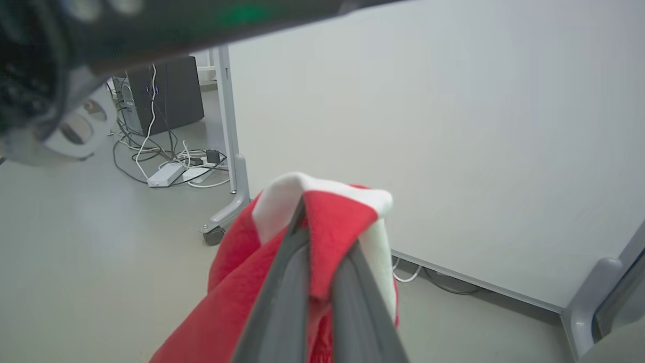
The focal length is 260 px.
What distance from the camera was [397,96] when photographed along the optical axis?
554 millimetres

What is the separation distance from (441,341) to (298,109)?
0.650 m

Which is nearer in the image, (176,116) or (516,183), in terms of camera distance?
(516,183)

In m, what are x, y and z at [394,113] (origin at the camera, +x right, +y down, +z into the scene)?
(0.158, -0.149, 0.569)

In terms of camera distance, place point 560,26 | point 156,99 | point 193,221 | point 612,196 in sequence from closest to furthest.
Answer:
point 560,26 → point 612,196 → point 193,221 → point 156,99

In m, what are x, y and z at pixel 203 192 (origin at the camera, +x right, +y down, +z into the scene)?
(-0.506, 0.047, 1.101)

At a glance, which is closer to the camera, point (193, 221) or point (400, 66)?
point (400, 66)

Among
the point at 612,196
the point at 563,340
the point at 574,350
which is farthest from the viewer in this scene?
the point at 563,340

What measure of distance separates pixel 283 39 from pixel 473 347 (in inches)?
32.77

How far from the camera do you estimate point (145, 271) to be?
719mm

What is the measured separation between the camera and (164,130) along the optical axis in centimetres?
179.7

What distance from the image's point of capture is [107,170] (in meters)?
1.261

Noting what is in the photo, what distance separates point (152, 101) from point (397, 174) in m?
1.716

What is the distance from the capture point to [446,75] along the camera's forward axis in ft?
1.624

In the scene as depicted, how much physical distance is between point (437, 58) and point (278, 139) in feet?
1.477

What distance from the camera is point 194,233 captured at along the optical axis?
34.34 inches

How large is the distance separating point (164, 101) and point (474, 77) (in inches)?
74.29

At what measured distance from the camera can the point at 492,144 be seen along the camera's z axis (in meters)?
0.503

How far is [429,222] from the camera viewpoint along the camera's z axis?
0.633 m

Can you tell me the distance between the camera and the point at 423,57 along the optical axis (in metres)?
0.501

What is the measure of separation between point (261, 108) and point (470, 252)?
25.96 inches

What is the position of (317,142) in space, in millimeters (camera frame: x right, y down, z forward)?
(-14, -104, 693)

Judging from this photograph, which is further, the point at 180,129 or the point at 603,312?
the point at 180,129
